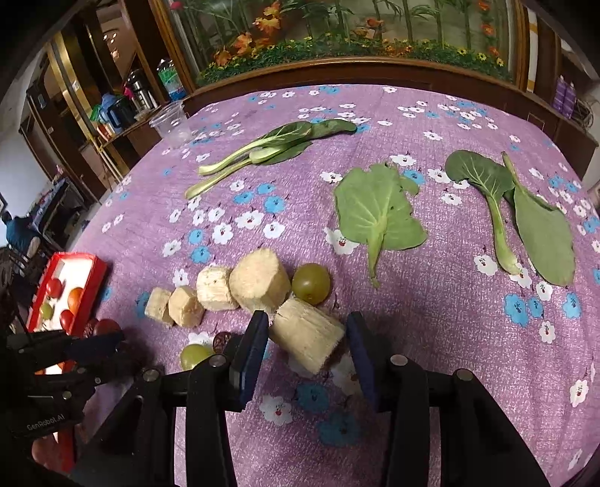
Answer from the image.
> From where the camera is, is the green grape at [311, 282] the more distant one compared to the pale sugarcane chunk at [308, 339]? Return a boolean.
True
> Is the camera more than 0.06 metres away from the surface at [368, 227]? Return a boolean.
True
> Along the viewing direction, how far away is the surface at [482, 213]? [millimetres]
159 millimetres
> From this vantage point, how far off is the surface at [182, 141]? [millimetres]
366 millimetres
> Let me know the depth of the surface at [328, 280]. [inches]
5.4 inches
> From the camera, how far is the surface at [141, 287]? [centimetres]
18.6 centimetres
